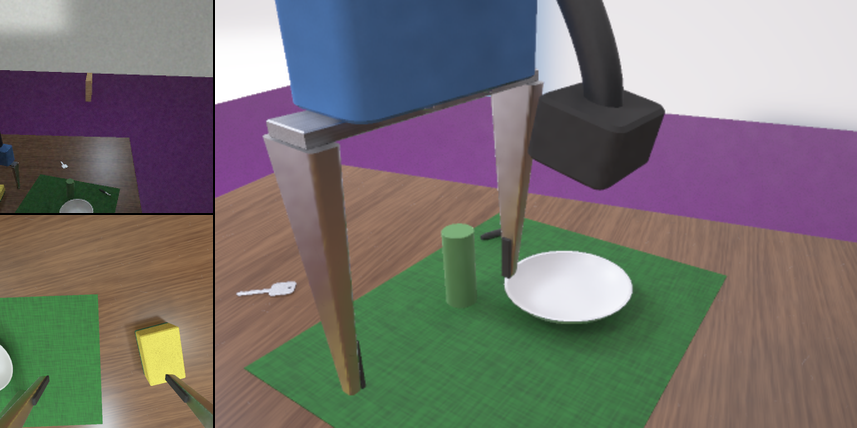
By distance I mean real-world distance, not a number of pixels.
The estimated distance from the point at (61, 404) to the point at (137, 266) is 353 mm.
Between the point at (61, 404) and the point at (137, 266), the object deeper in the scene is the point at (61, 404).
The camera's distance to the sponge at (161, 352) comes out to 242 mm.
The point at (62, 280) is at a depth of 238 mm.
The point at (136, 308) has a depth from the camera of 260 mm.
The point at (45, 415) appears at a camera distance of 302 mm.
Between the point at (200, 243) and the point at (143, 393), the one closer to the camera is the point at (200, 243).
